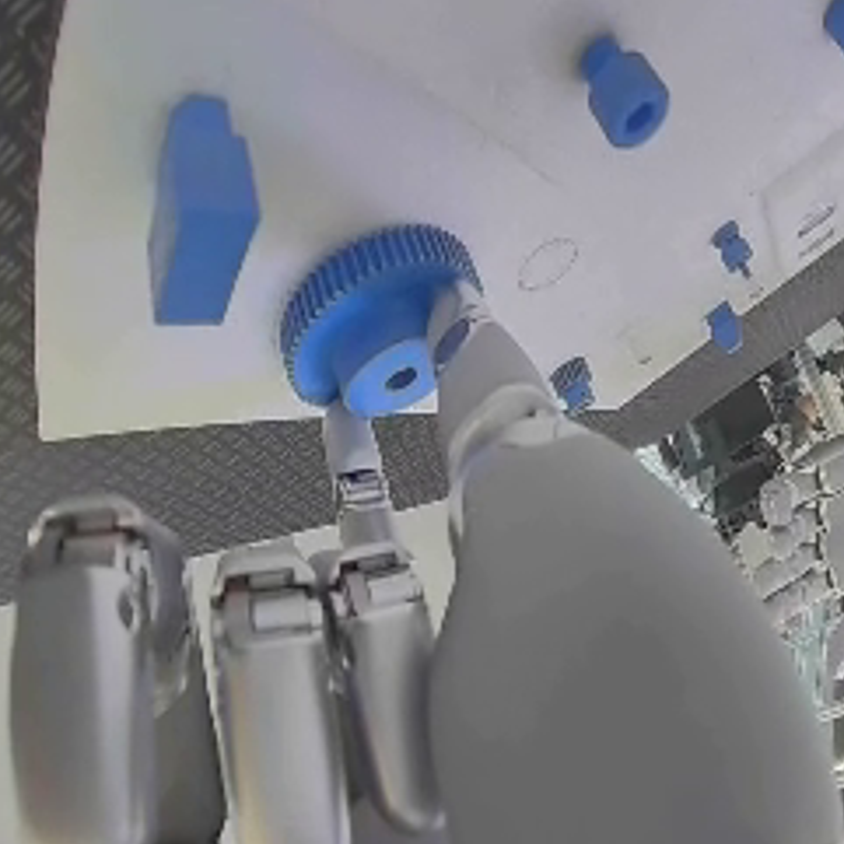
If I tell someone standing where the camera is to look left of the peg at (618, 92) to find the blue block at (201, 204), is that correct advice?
Yes
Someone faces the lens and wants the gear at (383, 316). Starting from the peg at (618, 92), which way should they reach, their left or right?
Right
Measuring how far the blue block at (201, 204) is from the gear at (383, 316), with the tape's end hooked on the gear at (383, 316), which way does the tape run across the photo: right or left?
Left
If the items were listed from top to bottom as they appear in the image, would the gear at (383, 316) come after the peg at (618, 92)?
Yes
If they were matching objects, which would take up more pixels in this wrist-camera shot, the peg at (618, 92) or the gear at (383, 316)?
The peg
